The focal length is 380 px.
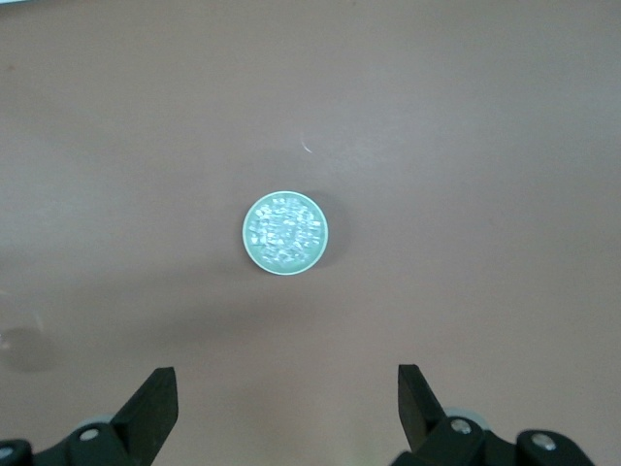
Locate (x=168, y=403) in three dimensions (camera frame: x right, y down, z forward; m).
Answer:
(-0.055, 0.064, 0.141)

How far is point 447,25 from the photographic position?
0.616 metres

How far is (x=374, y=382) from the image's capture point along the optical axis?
679 mm

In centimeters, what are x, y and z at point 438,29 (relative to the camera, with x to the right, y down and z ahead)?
(20.8, -33.9, 61.6)

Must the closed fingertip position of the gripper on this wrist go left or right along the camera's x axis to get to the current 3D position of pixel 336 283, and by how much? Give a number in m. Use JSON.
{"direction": "right", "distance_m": 0.052}

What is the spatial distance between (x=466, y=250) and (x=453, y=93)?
26.9cm

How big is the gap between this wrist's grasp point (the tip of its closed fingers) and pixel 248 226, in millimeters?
455

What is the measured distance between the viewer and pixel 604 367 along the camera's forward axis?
2.249 feet

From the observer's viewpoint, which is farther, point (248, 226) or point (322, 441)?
point (322, 441)

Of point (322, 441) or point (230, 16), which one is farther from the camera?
point (322, 441)

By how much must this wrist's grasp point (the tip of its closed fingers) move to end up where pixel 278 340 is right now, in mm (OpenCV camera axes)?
(-49, 128, 503)

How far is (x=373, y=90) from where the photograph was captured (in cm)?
62.5

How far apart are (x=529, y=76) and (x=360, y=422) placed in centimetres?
67.6

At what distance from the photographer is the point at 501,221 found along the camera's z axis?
0.653 meters

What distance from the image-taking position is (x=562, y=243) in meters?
0.659

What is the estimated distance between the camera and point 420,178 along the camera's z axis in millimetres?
642

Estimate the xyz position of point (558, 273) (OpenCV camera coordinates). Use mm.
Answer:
(439, 69, 664)

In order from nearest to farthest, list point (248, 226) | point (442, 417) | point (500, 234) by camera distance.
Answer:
point (442, 417) → point (248, 226) → point (500, 234)

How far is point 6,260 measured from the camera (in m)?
0.642

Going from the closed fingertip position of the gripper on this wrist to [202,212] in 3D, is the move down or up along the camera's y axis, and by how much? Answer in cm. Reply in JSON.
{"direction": "up", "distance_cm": 9.8}

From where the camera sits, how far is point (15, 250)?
640mm

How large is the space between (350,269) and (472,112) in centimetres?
33.7

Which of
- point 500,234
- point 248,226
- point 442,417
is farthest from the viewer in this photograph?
point 500,234

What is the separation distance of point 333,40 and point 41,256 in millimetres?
618

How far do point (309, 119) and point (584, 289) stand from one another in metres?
0.576

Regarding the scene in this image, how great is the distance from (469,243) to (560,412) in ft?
1.212

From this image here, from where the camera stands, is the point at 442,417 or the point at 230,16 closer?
the point at 442,417
